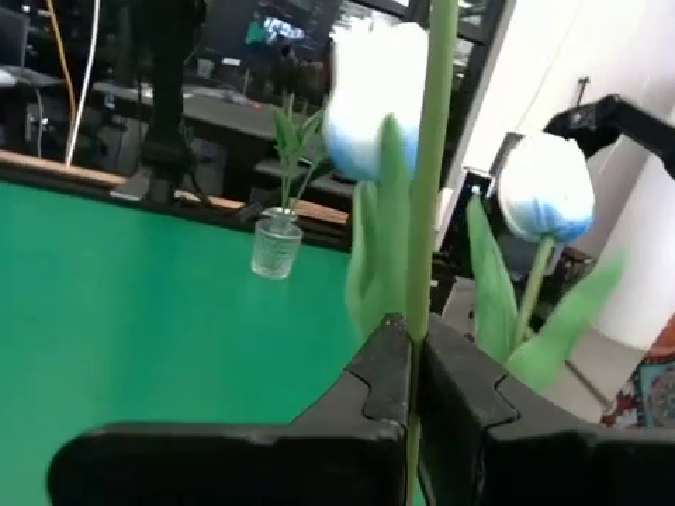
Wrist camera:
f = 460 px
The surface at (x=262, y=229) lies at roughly 0.724 metres from the camera.
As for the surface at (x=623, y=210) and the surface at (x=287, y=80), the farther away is the surface at (x=623, y=210).
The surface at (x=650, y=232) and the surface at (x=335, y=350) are 3.499 metres apart.
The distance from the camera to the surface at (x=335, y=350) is 0.587 metres.
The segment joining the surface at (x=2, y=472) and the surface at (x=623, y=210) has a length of 4.002 metres.
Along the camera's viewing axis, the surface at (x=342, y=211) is 1.162 metres out.
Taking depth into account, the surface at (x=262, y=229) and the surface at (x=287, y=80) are 0.245 metres apart.
